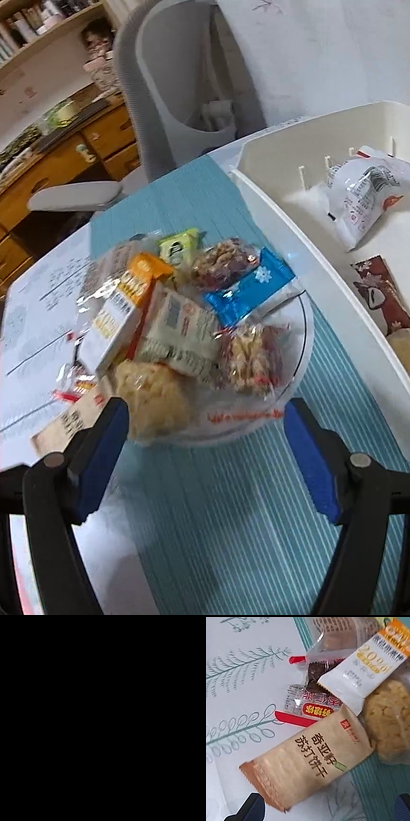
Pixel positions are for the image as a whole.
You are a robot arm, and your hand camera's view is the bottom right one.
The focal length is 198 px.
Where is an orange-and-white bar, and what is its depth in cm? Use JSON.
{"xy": [373, 665], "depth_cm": 18.5}
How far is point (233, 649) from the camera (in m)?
0.221
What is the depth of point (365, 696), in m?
0.184
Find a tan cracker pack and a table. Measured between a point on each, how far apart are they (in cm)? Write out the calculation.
Tan cracker pack: at (308, 763), depth: about 19.2 cm
Table: at (216, 694), depth: about 20.8 cm
Offset across the image: about 14.0 cm
Depth offset = 20.8 - 19.2 = 1.6 cm
Distance = sqrt(offset across the image^2 + depth offset^2) = sqrt(14.0^2 + 1.6^2) = 14.1 cm
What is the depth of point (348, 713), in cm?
20.5
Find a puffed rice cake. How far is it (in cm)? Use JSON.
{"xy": [393, 723], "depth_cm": 19.6}
